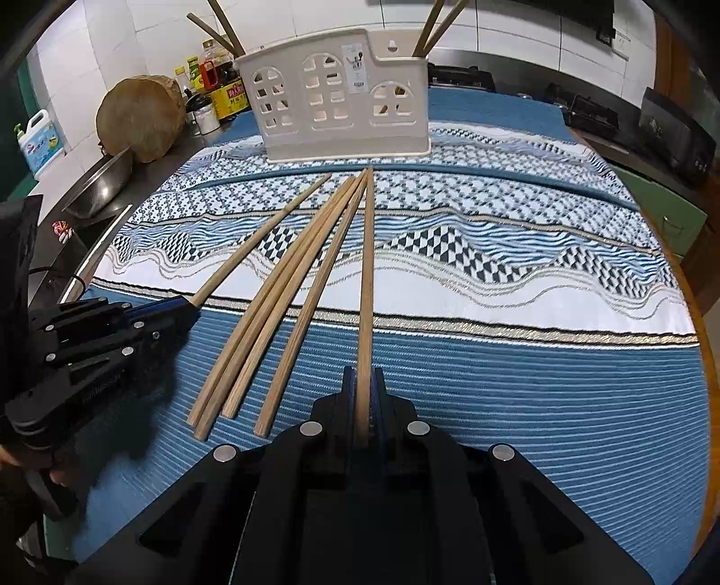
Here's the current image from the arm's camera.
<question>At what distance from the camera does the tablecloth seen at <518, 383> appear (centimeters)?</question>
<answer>12.2 cm</answer>
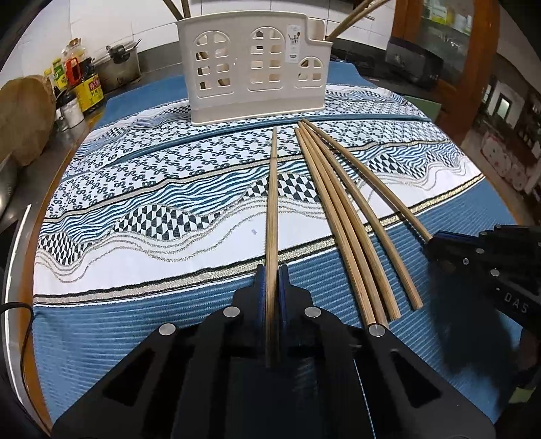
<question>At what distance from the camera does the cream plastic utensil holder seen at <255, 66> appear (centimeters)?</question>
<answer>19.4 cm</answer>
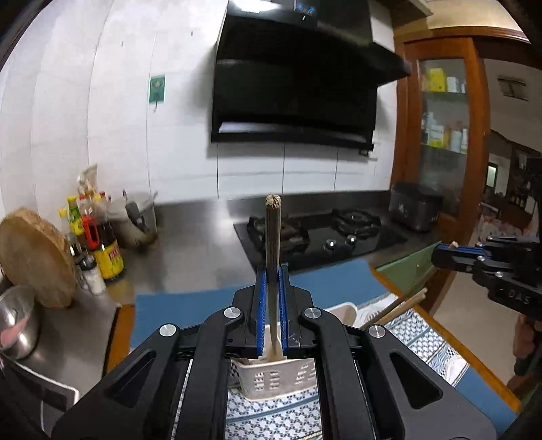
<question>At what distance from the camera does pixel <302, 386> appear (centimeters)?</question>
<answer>26.2 cm</answer>
